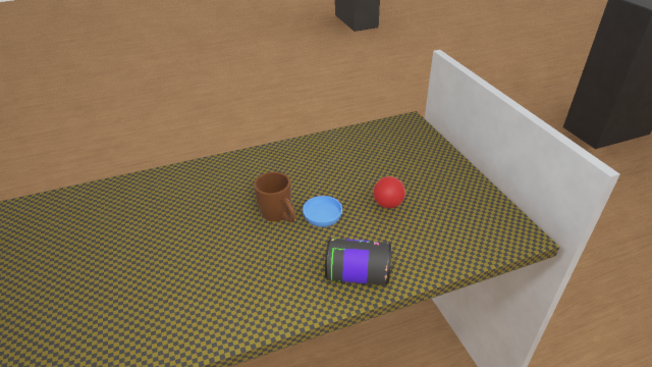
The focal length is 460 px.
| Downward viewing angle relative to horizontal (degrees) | 39 |
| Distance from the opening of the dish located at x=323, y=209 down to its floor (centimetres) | 1.4 |
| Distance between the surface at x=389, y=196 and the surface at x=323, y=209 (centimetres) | 14.2 |
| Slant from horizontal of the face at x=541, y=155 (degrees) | 90 |
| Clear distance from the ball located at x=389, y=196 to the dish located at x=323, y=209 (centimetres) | 7.0 |
